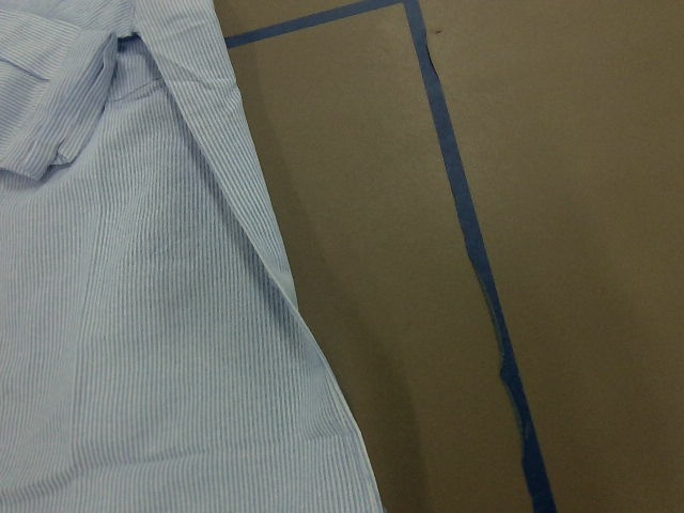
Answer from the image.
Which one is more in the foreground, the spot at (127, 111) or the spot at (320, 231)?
the spot at (320, 231)
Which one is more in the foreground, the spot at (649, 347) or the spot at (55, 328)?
the spot at (649, 347)
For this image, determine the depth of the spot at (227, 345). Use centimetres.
27.3 centimeters
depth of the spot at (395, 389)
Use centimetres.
25.2 centimeters
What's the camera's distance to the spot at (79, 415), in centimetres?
27.0 centimeters
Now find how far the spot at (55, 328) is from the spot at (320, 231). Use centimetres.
16.8 centimeters
